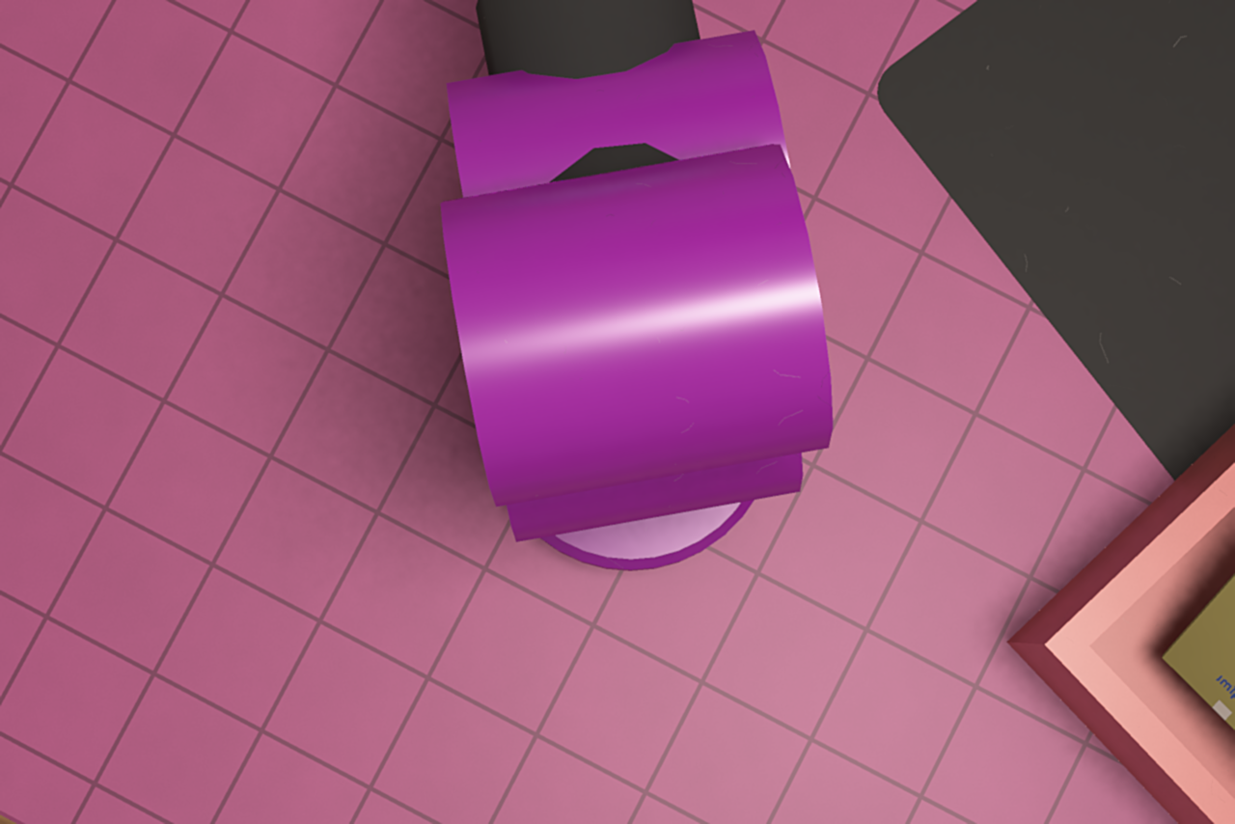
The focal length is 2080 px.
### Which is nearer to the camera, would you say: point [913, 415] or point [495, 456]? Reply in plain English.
The closer one is point [495, 456].

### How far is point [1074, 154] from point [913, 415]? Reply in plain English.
About 13 cm.

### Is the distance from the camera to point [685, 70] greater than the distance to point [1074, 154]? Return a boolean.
false

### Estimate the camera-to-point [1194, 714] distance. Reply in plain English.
Roughly 84 cm from the viewpoint.

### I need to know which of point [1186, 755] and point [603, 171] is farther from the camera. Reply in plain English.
Point [1186, 755], I'd say.

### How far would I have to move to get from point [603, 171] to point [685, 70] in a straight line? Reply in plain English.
They're about 5 cm apart.

